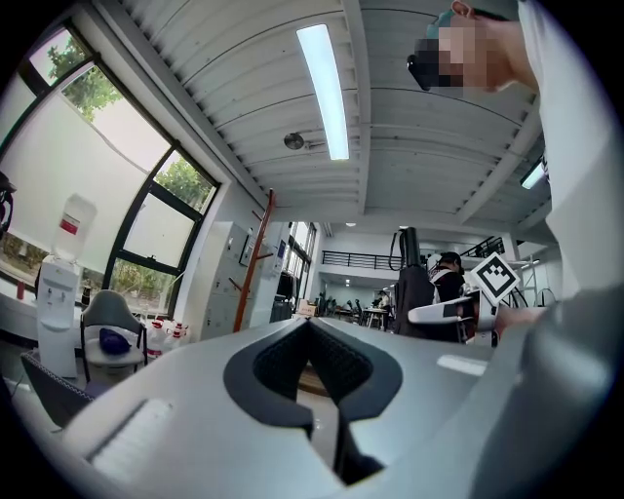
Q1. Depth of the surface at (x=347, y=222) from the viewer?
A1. 2.78 m

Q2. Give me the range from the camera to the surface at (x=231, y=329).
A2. 1.71 m

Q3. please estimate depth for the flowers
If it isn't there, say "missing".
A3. missing

